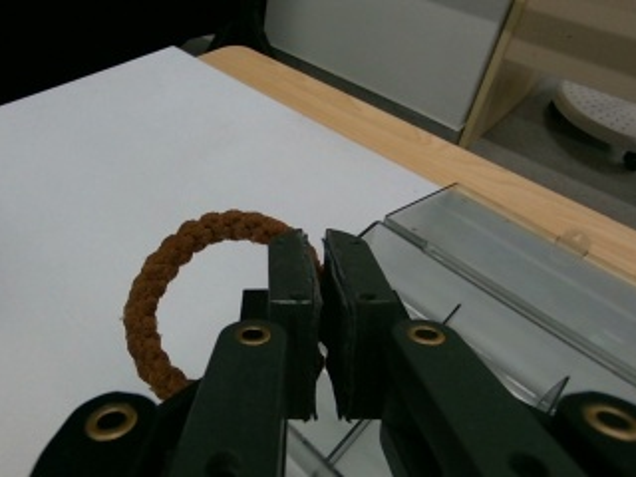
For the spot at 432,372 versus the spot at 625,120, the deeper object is the spot at 625,120.
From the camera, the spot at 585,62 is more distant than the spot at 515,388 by 94.9 cm.
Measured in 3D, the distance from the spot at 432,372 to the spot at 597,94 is 202.6 cm.
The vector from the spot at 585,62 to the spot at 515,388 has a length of 123.9 cm.
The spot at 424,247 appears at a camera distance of 24.5 cm.
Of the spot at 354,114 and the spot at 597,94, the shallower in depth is the spot at 354,114.
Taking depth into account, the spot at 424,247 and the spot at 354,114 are 25.6 cm apart.
